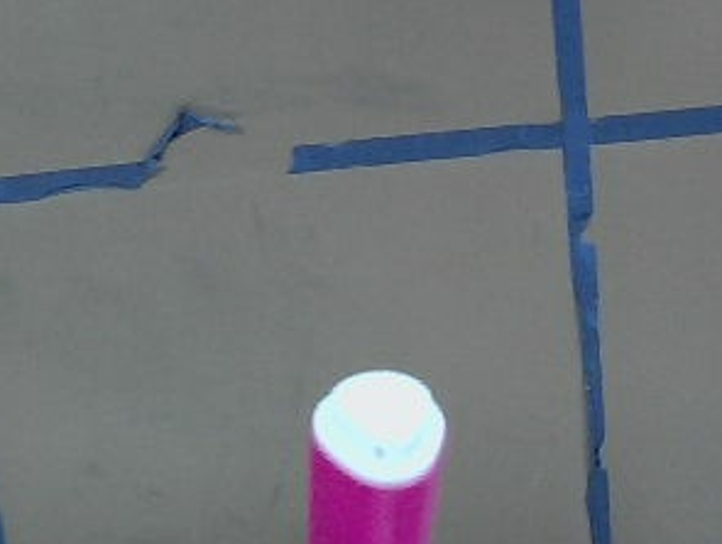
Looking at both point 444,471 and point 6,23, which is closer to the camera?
point 6,23

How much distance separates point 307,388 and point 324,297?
3.7 cm

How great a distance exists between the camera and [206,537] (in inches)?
17.66

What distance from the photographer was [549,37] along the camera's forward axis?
411mm

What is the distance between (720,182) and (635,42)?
0.201ft

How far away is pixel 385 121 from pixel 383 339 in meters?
0.08

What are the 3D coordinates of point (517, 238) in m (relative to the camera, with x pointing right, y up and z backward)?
(0.058, 0.012, -0.427)

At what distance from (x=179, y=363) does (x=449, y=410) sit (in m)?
0.10

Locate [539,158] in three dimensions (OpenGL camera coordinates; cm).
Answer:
(6.6, 4.2, -42.1)

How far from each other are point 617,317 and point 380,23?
142mm

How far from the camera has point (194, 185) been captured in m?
0.42

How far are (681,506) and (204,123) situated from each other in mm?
237

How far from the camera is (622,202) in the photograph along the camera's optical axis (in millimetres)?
426

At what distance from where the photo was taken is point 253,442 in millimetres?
441

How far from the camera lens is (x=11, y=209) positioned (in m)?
0.42

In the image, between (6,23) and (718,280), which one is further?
(718,280)

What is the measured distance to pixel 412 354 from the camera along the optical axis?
436 mm

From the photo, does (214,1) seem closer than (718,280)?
Yes

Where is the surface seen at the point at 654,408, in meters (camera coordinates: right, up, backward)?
(0.112, -0.052, -0.444)

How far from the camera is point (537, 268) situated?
0.43 metres

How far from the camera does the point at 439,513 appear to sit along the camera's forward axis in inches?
17.72
